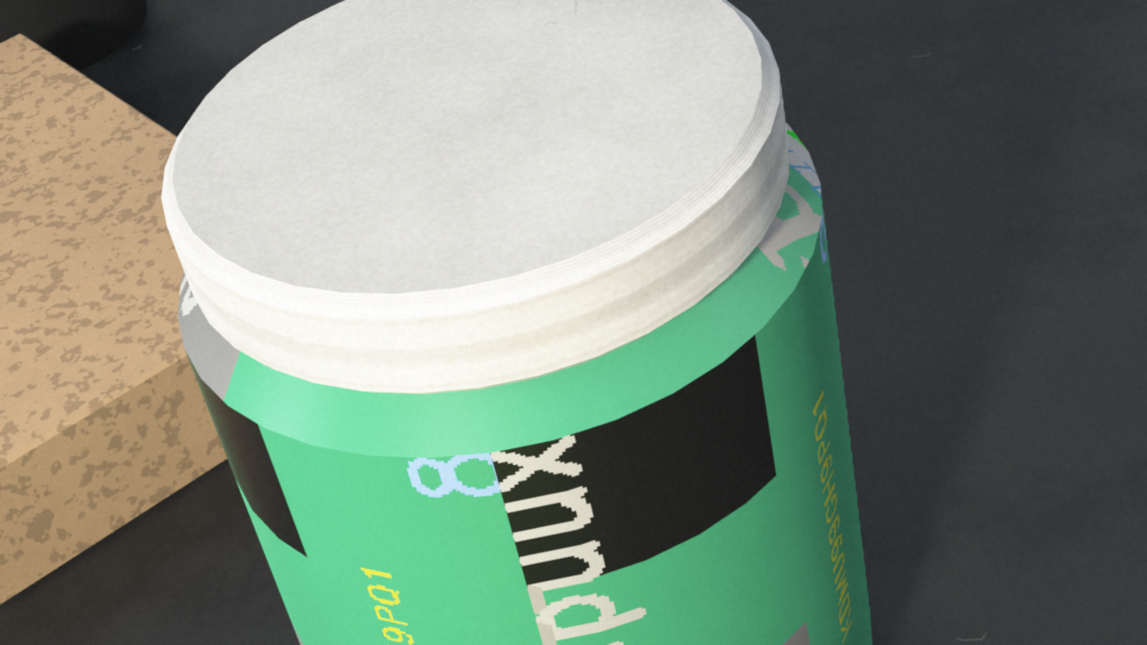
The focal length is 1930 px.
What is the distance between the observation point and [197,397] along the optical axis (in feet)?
1.17

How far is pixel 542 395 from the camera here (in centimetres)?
22.2

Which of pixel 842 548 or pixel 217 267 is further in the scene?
pixel 842 548

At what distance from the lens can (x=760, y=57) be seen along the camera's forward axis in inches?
9.42

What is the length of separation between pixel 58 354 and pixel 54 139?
79mm

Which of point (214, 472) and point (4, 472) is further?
point (214, 472)

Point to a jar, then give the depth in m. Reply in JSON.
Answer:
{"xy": [523, 327], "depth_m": 0.215}

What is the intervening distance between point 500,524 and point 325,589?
33 millimetres

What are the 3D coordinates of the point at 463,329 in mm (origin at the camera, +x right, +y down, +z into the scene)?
(-12, 1, 214)

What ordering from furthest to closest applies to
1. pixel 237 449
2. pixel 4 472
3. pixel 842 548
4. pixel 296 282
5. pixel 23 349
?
1. pixel 23 349
2. pixel 4 472
3. pixel 842 548
4. pixel 237 449
5. pixel 296 282

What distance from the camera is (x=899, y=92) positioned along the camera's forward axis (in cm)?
42.5

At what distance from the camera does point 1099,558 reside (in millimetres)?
310

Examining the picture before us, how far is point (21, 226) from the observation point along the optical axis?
0.39 metres

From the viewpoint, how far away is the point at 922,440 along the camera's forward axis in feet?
1.11

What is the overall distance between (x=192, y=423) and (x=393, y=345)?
5.93 inches

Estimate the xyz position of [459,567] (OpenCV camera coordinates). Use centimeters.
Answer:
(-1.4, 3.0, 23.4)

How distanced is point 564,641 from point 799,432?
40 mm

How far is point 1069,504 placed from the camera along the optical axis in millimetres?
321
